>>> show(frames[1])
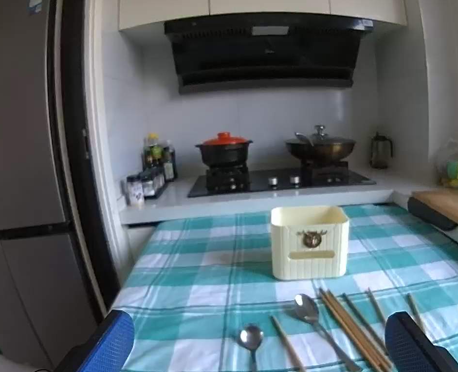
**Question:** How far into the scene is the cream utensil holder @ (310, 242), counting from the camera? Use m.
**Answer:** 0.575m

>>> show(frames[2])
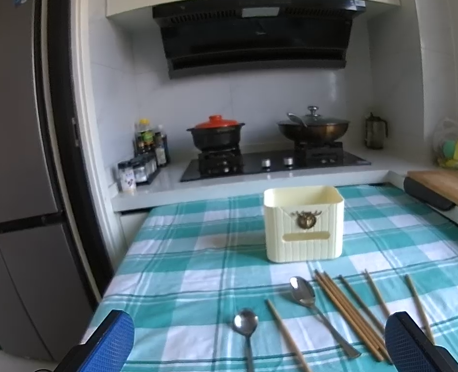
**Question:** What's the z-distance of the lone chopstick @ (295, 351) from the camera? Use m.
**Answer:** 0.361m

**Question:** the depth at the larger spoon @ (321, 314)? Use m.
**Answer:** 0.422m

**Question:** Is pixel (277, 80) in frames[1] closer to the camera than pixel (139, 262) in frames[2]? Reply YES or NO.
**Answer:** NO

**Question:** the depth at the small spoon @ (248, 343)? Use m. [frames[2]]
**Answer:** 0.390m

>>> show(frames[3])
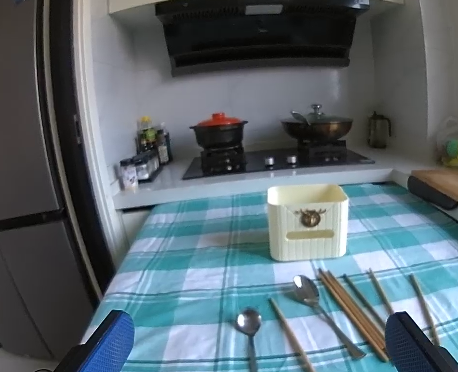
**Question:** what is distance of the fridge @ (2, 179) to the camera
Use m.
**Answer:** 0.934m

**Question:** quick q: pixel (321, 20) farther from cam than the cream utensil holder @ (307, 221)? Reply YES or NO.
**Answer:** YES

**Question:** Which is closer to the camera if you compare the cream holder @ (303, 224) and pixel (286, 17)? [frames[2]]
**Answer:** the cream holder @ (303, 224)

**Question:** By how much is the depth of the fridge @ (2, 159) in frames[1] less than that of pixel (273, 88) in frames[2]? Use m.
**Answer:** 0.550m

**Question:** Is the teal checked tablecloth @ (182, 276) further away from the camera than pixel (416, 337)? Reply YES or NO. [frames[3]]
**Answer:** YES

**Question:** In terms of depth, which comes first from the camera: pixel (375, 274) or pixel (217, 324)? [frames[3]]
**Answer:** pixel (217, 324)

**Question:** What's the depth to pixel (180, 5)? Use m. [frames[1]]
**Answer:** 1.066m

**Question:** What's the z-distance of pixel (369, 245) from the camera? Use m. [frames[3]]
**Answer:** 0.606m

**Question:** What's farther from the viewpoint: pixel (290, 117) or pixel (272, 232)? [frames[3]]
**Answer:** pixel (290, 117)

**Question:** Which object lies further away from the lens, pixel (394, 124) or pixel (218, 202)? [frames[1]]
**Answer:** pixel (394, 124)

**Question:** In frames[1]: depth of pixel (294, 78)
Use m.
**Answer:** 1.400m

